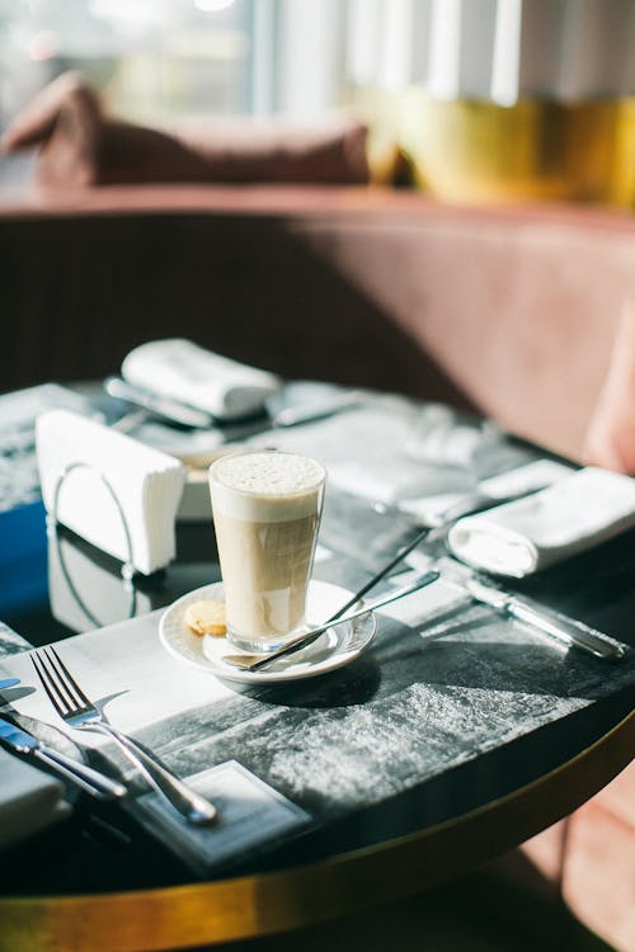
(1) how far is it the creamy beige drink at (266, 542) to the white saucer at (286, 668)
Report lengths in cm.
Solution: 8.7 cm
(2) Need the farther of the creamy beige drink at (266, 542) and the small white card at (234, 819) from the camera.
Solution: The creamy beige drink
(3) How far away from the viewer does the white saucer at (286, 668) sit (cm)?
Solution: 107.9 cm
(4) What is the depth value of the silver fork at (127, 745) (cm)?
Solution: 99.4 cm
(5) Estimate the distance from the camera to the paper napkin in holder at (109, 489). Report lengths in cm.
Solution: 125.5 cm
